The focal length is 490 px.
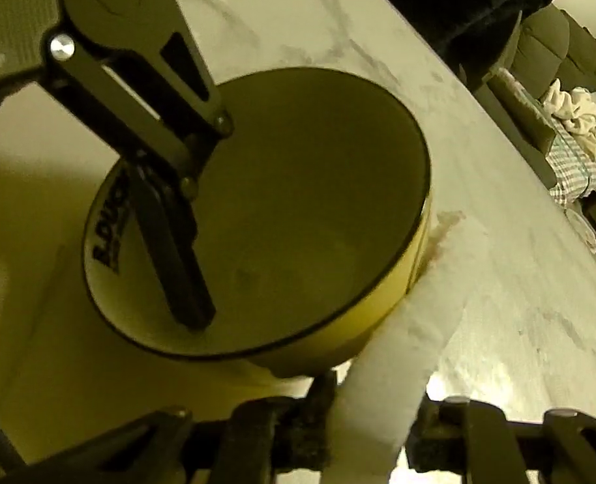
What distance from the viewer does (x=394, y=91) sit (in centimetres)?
37.9

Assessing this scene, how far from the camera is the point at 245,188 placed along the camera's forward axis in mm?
191

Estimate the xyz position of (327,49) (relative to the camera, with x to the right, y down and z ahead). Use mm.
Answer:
(19, -149, 356)

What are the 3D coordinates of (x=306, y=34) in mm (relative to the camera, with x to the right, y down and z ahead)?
(3, -161, 353)

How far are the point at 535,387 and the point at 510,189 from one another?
20.0 centimetres

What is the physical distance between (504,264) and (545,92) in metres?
1.984

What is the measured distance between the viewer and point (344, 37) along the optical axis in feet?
1.270

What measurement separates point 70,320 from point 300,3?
0.325m

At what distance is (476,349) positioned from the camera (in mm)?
267

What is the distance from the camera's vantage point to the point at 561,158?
5.767 ft

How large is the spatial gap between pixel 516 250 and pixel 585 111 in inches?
86.81

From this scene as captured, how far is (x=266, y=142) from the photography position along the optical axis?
189 mm

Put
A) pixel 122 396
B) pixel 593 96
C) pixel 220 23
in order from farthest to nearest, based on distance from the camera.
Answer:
pixel 593 96 > pixel 220 23 > pixel 122 396

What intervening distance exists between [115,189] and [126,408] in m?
0.080

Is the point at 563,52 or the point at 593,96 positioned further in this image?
the point at 593,96

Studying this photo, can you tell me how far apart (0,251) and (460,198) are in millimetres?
304

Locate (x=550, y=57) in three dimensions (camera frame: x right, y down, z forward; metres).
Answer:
(1.089, -0.839, 1.832)

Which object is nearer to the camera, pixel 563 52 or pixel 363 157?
pixel 363 157

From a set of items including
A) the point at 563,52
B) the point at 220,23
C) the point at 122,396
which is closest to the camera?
the point at 122,396

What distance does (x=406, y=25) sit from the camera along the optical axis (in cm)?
49.1

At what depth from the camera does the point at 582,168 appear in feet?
6.264

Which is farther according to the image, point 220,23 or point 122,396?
point 220,23

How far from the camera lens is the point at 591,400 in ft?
1.007
